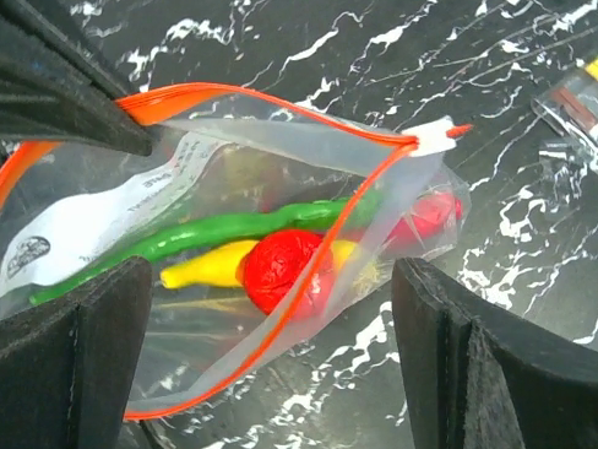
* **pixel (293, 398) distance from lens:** 41 centimetres
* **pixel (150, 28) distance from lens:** 50 centimetres
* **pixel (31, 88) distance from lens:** 17 centimetres
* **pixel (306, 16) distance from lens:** 47 centimetres
